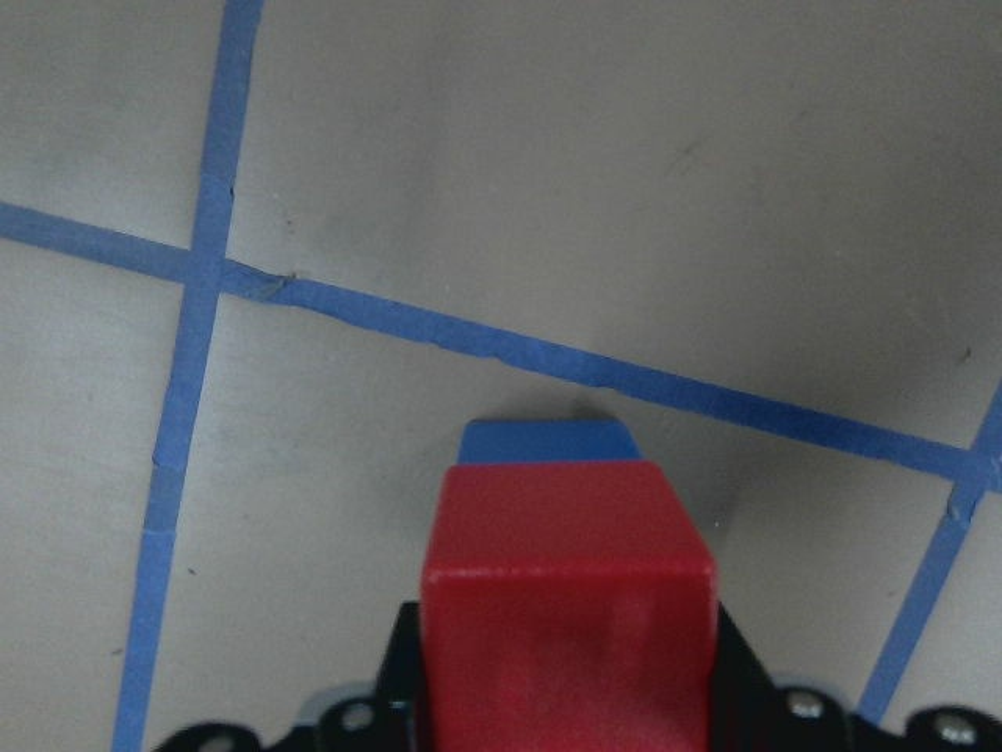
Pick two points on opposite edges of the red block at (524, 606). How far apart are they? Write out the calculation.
True size ≈ 4.9 cm
Endpoints: (421, 606), (716, 606)
Size in pixels = 716 - 421 = 295 px
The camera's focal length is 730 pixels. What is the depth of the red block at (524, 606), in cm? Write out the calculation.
Distance from the camera = focal length · true size / size in pixels = 730 · 4.9 / 295 = 12.1 cm
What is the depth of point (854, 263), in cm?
20.6
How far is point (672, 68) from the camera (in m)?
0.194
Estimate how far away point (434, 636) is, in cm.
12.3
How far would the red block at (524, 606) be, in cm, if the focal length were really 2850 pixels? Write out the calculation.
Distance from the camera = focal length · true size / size in pixels = 2850 · 4.9 / 295 = 47.3 cm
